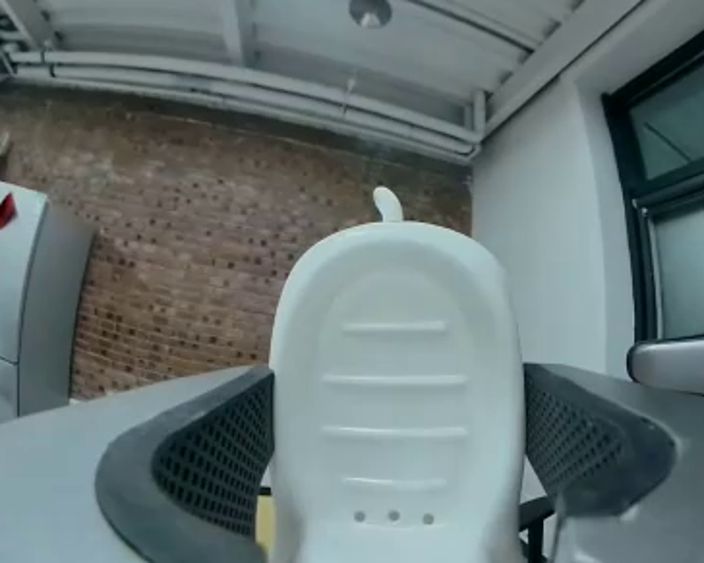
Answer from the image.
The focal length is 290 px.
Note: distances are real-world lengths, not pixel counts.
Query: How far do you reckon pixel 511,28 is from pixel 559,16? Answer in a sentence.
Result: Measured in 3D, the distance from pixel 511,28 to pixel 559,16 is 28 cm.
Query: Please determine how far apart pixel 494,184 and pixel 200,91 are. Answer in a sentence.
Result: Measured point to point, pixel 494,184 and pixel 200,91 are 210 cm apart.
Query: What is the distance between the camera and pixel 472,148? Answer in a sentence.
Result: The distance from the camera to pixel 472,148 is 178 cm.
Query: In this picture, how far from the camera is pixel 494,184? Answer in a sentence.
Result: Seen from the camera, pixel 494,184 lies at a depth of 181 cm.
